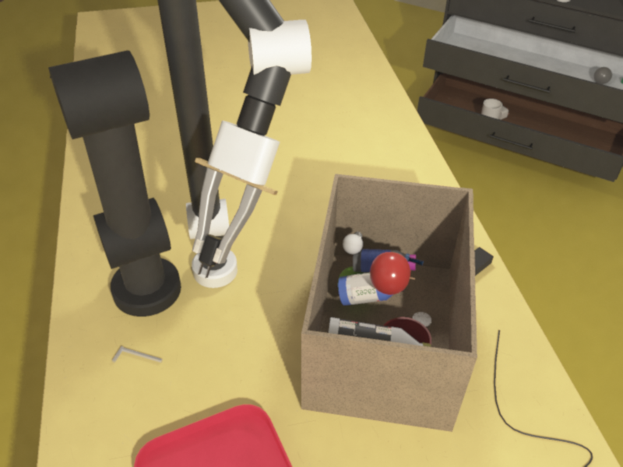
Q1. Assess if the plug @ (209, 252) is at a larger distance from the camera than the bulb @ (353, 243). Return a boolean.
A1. False

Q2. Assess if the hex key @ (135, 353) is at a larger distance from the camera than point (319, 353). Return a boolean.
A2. True

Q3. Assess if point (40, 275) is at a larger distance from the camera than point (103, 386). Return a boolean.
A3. True

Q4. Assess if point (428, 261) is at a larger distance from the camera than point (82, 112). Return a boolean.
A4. True

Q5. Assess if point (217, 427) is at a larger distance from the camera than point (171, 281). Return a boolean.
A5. False

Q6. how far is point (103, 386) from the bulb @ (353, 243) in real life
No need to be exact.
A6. 52 cm.

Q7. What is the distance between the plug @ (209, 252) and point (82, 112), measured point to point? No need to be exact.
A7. 26 cm.

